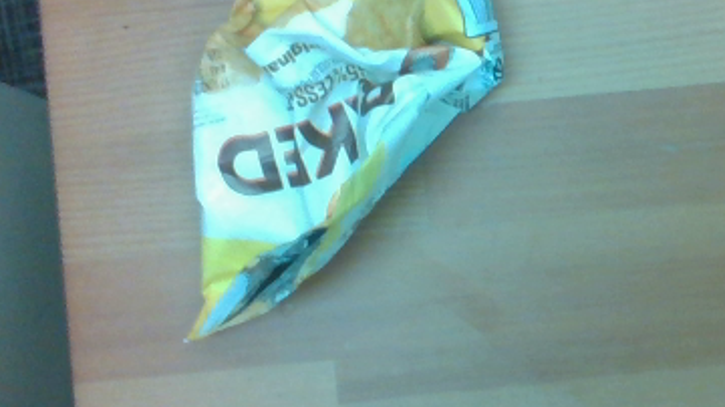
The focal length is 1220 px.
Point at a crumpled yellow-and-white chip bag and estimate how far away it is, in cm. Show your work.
Location: (333, 95)
Opposite edges: (194, 107), (463, 111)
Size in pixels = sqrt((463 - 194)**2 + (111 - 107)**2) = 269 px
Physical size ~ 9.2 cm
Distance from the camera = focal length * physical size / size in pixels = 1220 * 9.2 / 269 = 41.7 cm
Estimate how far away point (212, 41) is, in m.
0.41
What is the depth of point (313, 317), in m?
0.44
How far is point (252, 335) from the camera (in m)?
0.44
